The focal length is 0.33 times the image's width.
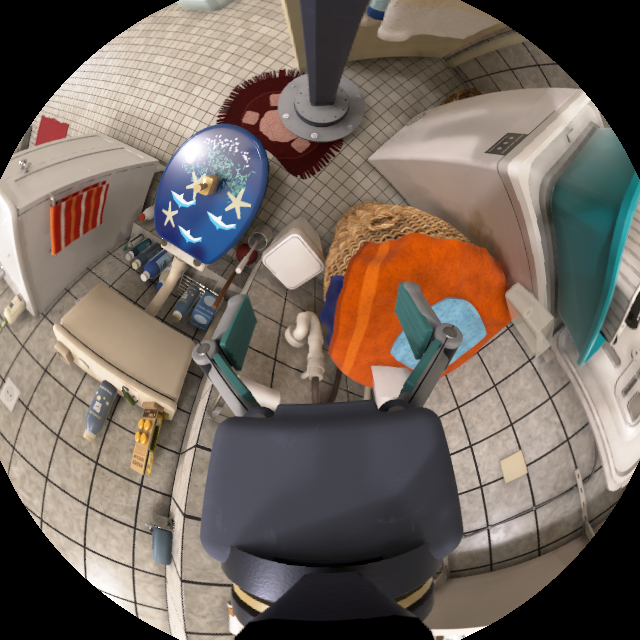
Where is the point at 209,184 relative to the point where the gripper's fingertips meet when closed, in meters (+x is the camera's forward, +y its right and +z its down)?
(0.269, -0.283, -0.331)

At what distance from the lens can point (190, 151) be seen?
14.43 inches

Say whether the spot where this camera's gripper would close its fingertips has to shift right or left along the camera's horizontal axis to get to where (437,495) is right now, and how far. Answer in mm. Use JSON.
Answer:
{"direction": "right", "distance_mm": 26}

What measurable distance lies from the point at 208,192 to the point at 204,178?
0.135ft

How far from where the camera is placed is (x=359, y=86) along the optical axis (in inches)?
19.16

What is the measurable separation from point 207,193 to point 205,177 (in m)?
0.04

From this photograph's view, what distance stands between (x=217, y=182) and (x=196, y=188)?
83 millimetres

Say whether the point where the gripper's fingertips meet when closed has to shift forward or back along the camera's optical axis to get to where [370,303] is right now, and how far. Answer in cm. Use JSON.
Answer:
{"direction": "forward", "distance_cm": 26.3}

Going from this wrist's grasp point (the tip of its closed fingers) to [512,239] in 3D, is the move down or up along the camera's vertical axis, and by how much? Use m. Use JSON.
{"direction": "up", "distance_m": 0.131}

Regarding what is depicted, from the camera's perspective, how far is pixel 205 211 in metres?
0.50

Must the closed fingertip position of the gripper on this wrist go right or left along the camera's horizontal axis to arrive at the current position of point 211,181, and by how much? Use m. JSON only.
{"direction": "left", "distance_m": 0.276}

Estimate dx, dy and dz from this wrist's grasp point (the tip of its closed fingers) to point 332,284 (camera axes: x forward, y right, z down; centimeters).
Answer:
(37.0, 2.8, -7.4)

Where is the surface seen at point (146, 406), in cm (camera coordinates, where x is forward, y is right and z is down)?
(40.2, -47.3, 23.6)

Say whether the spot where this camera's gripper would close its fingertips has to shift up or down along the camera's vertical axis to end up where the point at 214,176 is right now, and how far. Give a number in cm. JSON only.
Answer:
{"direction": "up", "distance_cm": 36.3}

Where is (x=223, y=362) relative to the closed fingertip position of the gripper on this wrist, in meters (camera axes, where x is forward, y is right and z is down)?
(-0.047, -0.047, 0.032)

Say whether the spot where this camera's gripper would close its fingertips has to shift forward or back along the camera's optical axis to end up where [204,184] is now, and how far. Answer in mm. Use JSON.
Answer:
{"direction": "forward", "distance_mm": 253}

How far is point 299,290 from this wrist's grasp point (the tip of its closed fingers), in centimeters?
82.6

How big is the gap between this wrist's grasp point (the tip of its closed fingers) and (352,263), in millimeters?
287

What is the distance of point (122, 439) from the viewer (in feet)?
1.16

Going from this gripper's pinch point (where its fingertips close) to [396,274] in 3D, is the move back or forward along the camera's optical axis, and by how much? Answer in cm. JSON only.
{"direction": "forward", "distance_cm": 21.8}
